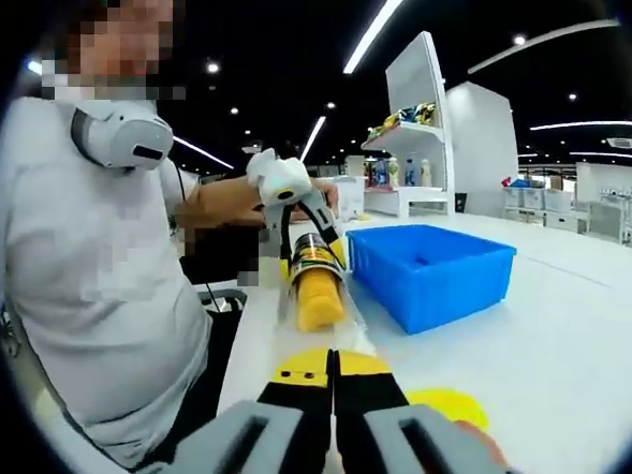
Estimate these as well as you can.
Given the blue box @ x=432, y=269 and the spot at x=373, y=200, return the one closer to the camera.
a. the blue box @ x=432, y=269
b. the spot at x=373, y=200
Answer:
a
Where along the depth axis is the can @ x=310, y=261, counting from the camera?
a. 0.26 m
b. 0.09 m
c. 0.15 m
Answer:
a
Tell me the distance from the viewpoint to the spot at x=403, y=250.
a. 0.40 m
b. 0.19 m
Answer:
a
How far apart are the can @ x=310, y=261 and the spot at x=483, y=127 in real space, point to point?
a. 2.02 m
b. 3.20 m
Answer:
b
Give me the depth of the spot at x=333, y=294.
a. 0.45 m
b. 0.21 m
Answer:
b
